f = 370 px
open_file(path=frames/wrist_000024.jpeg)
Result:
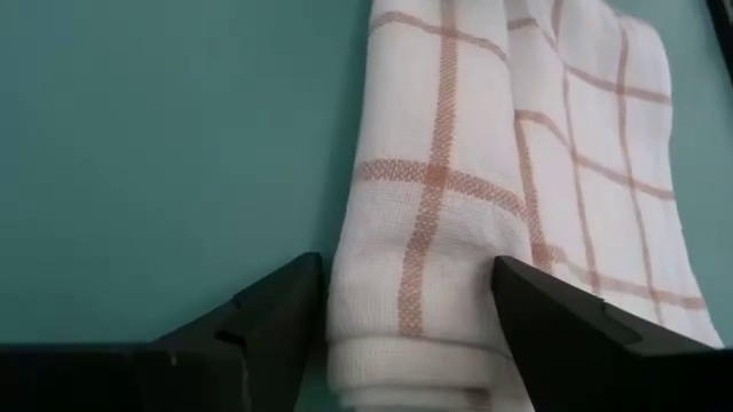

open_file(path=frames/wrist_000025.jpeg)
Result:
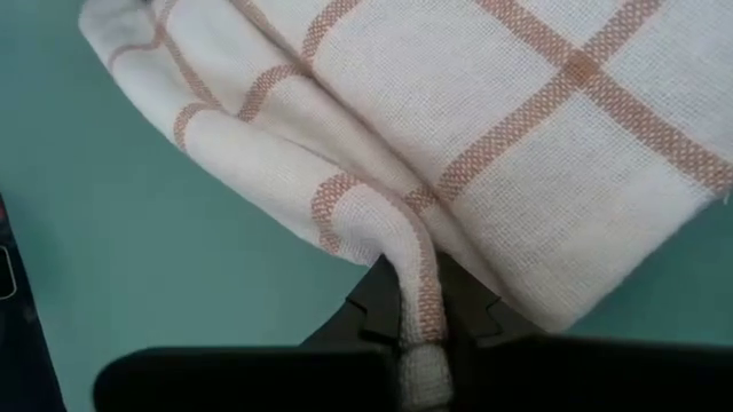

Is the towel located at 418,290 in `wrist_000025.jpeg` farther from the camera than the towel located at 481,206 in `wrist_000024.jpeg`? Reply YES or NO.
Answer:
NO
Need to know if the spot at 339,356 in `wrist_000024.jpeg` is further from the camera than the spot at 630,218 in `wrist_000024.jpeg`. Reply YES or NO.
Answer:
NO
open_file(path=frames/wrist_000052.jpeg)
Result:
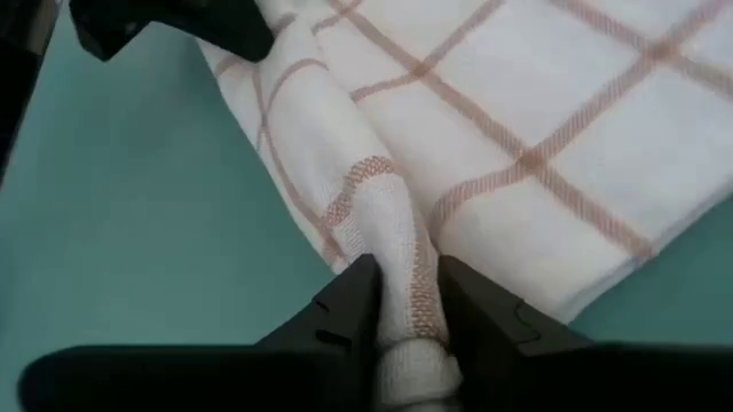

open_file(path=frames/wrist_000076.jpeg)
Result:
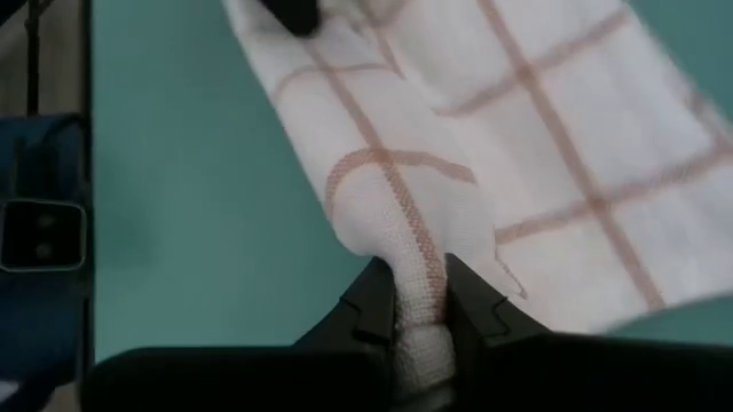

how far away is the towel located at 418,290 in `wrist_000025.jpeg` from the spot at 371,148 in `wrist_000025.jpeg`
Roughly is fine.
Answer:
5 centimeters
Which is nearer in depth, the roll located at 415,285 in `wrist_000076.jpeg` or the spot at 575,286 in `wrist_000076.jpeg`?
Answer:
the roll located at 415,285 in `wrist_000076.jpeg`
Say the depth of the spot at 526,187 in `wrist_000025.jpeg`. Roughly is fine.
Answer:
10 centimeters
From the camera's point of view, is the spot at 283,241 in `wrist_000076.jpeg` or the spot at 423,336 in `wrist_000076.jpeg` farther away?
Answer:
the spot at 283,241 in `wrist_000076.jpeg`
